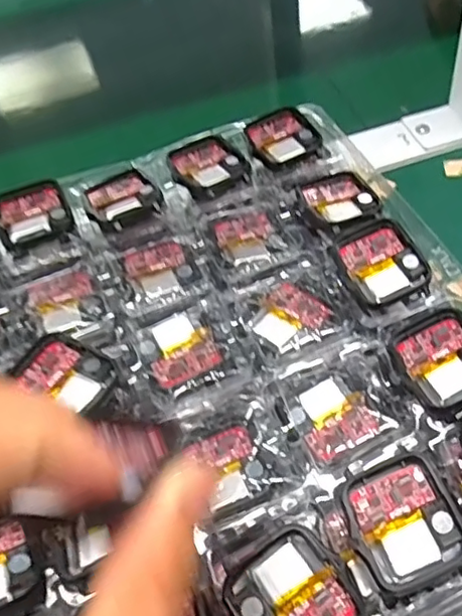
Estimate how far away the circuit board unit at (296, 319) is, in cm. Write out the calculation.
Endpoints: (264, 296), (320, 340)
Actual size ≈ 3.4 cm
Size in pixels = √((320 − 264)² + (340 − 296)²) = 71 px
Focal length ≈ 600 px
Distance from the camera = focal length × actual size / size in pixels = 600 × 3.4 / 71 = 28.7 cm
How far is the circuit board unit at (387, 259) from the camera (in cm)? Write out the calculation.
Endpoints: (361, 224), (402, 301)
Actual size ≈ 4.2 cm
Size in pixels = √((402 − 361)² + (301 − 224)²) = 87 px
Distance from the camera = focal length × actual size / size in pixels = 600 × 4.2 / 87 = 29.0 cm
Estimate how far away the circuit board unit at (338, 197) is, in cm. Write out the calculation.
Endpoints: (301, 215), (374, 192)
Actual size ≈ 4.1 cm
Size in pixels = √((374 − 301)² + (215 − 192)²) = 77 px
Distance from the camera = focal length × actual size / size in pixels = 600 × 4.1 / 77 = 31.9 cm
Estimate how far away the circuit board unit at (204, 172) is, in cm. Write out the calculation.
Endpoints: (176, 182), (240, 153)
Actual size ≈ 3.9 cm
Size in pixels = √((240 − 176)² + (182 − 153)²) = 70 px
Distance from the camera = focal length × actual size / size in pixels = 600 × 3.9 / 70 = 33.4 cm
